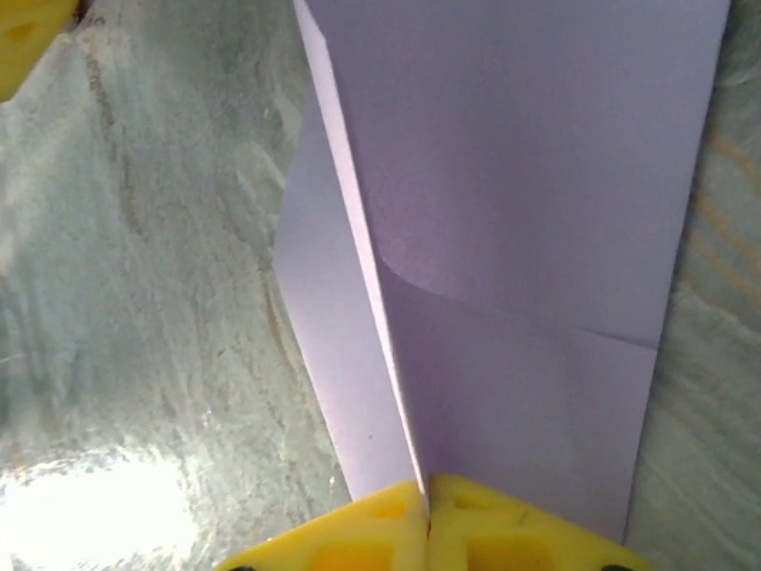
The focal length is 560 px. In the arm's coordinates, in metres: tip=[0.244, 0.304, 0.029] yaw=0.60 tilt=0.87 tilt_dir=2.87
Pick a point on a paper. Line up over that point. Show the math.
Paper: at (514, 100)
Going straight down, the gripper lands at: (472, 494)
Offset right in the image ≈ 0.016 m
Offset up in the image ≈ 0.071 m
Image right, in the arm's axes = (cos(yaw), sin(yaw)) = (cos(0.60), sin(0.60)) = (0.825, 0.565)
Image up, in the arm's axes = (-sin(yaw), cos(yaw)) = (-0.565, 0.825)
Move = offset right * image right + offset up * image up = 0.016 * (0.825, 0.565) + 0.071 * (-0.565, 0.825) = (-0.027, 0.068) m
Target = tip + move = (0.244, 0.304) + (-0.027, 0.068) = (0.217, 0.372) m
Distance to move = sqrt((-0.027)^2 + 0.068^2) = 0.073 m
Lined up already (within 0.02 m)? 0.073 >= 0.02, so no
